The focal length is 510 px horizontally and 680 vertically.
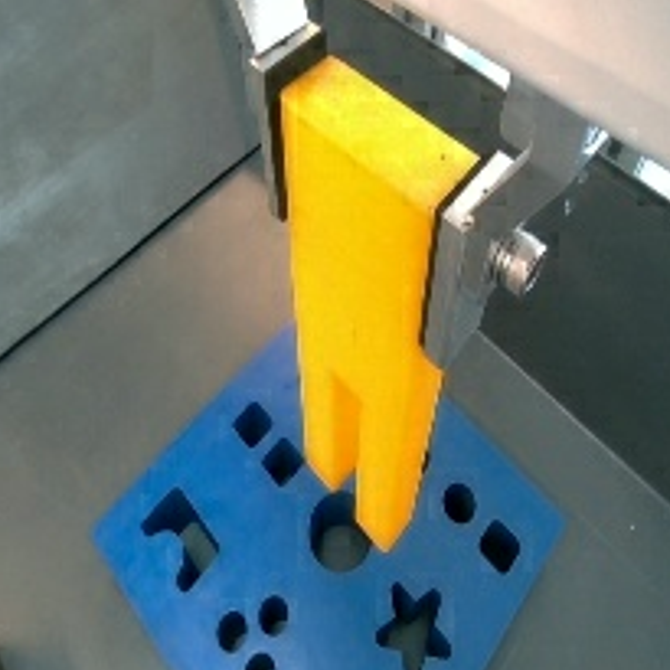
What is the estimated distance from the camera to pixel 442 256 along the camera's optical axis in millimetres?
110

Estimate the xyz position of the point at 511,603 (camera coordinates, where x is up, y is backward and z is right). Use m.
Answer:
(-0.125, -0.310, 0.110)

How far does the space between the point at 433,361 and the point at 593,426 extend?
1.130ft

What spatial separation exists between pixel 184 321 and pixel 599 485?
0.369 metres

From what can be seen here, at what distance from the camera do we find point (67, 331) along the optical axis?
18.36 inches

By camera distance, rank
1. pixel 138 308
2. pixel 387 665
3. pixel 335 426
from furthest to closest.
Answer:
pixel 138 308 > pixel 387 665 > pixel 335 426

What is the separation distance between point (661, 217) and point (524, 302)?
115 millimetres

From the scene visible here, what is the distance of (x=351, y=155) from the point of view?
120 millimetres

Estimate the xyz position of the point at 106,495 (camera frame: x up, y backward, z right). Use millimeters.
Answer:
(-94, -396, -179)

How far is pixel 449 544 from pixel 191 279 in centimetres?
30.4

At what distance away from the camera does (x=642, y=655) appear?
1.118 ft

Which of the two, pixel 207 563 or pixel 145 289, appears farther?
pixel 145 289

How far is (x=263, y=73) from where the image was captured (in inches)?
4.97

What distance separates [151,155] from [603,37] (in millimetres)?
518

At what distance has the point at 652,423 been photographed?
0.377 meters

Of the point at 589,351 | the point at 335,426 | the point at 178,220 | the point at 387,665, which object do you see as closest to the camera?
the point at 335,426

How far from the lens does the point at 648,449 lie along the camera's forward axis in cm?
38.5

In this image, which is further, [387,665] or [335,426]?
[387,665]

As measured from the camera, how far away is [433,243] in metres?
0.114

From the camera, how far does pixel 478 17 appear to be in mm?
79

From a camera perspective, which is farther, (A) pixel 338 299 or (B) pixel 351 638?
(B) pixel 351 638

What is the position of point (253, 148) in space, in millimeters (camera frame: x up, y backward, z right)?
(156, -576, -91)
